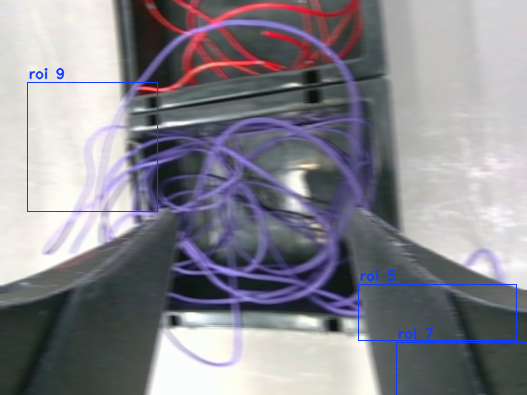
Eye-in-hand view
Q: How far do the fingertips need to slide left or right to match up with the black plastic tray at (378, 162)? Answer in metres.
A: right: 0.052m
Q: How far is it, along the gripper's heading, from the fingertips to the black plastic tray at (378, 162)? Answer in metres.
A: 0.033m
